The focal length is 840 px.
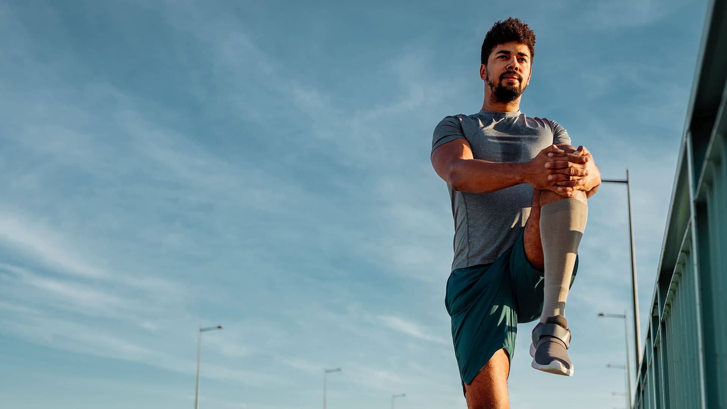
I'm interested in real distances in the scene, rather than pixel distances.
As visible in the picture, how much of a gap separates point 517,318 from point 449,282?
0.37 metres

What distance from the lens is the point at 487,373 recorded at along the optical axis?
3.68 meters

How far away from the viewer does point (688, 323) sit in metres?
3.47

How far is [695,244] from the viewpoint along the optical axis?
272 cm

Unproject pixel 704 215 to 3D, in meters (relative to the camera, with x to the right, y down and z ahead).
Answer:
(1.11, 0.04, 2.73)

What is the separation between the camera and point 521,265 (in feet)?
12.3

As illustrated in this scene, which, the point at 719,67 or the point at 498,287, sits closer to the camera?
the point at 719,67

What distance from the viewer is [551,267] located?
3510mm

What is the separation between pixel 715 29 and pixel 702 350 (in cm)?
111

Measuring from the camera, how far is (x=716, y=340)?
254cm

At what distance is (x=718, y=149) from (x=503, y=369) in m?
1.69

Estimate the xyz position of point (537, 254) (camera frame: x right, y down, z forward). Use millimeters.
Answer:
(764, 220, 3684)

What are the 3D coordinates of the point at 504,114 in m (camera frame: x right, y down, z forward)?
(0.72, -0.46, 4.29)

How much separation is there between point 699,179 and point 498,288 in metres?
1.34

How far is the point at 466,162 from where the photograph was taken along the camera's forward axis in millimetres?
3773

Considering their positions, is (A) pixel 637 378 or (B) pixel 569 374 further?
(A) pixel 637 378

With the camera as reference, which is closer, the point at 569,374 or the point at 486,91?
the point at 569,374

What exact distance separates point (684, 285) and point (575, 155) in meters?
0.70

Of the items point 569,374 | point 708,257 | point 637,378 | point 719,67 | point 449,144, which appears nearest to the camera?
point 719,67

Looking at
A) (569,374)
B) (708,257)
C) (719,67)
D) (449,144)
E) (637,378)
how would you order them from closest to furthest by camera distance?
(719,67), (708,257), (569,374), (449,144), (637,378)

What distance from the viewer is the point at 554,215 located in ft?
11.5

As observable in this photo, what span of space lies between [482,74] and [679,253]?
144cm

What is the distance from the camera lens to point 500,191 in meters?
3.99
